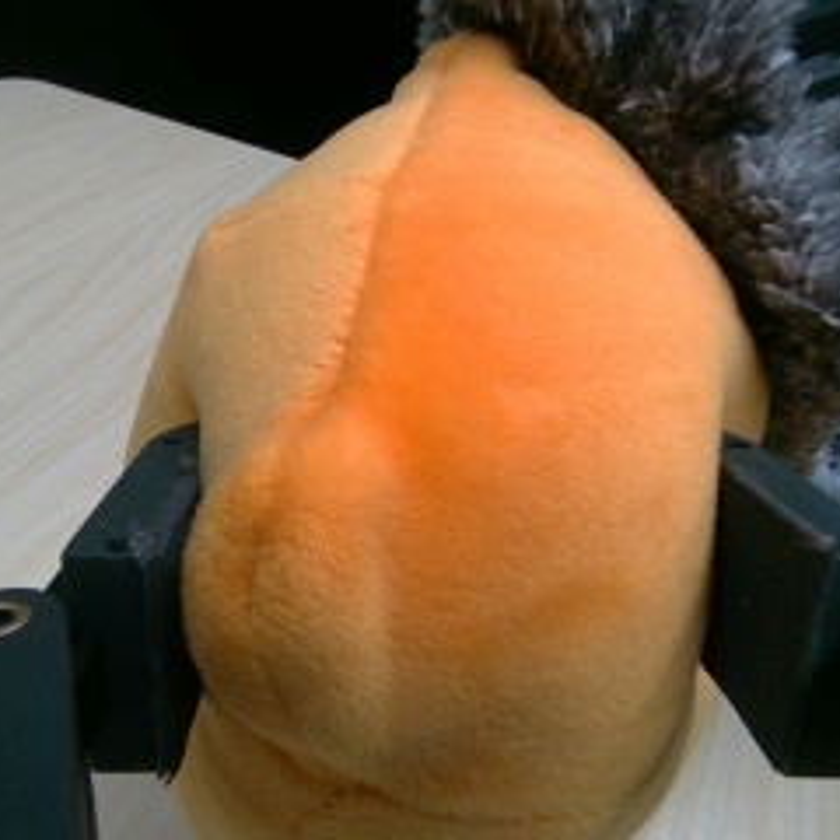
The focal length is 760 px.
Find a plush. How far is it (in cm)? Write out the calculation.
Location: (603, 260)
Edge pixels: (270, 189), (703, 622)
Apparent size = √((703 − 270)² + (622 − 189)²) = 612 px
Physical size ≈ 6.8 cm
Depth = focal length × physical size / apparent size = 760 × 6.8 / 612 = 8.4 cm
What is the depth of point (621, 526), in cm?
7.2
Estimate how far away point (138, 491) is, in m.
0.08
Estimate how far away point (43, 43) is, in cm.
110.9
